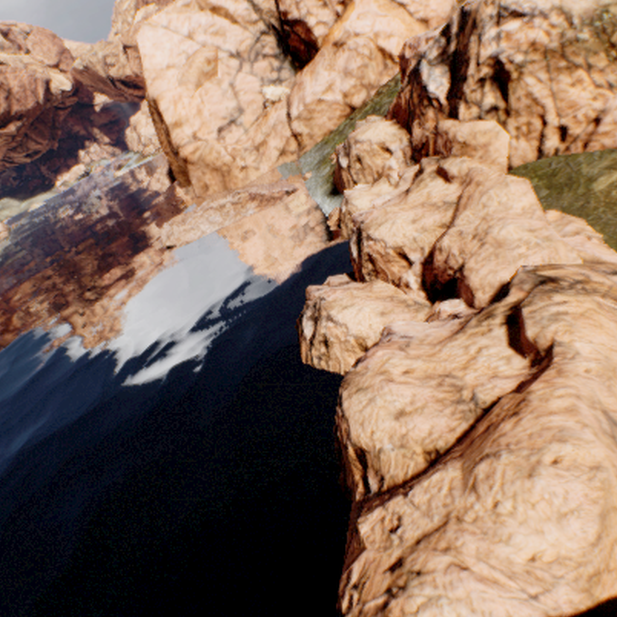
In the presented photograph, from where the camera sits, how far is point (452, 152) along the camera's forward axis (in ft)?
83.2

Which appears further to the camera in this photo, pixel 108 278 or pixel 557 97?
pixel 108 278

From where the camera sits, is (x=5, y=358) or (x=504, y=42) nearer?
(x=504, y=42)

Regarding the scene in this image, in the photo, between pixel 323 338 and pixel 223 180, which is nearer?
pixel 323 338

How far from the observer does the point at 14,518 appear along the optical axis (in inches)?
830

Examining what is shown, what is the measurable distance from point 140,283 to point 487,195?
29.8 meters

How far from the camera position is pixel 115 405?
25604 mm

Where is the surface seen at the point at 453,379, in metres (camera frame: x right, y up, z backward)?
(3.61, -1.80, -12.76)

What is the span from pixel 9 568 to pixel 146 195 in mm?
62561

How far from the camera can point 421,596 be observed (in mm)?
7581

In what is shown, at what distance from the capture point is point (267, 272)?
32.1 m

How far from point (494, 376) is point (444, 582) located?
5.91 meters

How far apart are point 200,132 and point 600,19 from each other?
45.5 meters

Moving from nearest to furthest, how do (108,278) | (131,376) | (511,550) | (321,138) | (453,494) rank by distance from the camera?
(511,550)
(453,494)
(131,376)
(108,278)
(321,138)

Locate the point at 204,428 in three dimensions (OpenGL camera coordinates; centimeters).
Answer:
(-459, -523, -2114)

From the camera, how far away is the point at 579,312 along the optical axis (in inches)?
488

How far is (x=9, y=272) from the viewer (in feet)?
222

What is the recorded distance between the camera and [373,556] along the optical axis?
8821mm

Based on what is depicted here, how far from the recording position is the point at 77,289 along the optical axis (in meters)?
46.8

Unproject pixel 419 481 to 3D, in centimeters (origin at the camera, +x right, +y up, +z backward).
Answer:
(216, -341, -994)

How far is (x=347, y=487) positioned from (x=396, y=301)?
364 inches

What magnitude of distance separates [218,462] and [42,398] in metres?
17.2

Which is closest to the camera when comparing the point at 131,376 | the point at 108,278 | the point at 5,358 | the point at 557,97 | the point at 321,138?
the point at 557,97
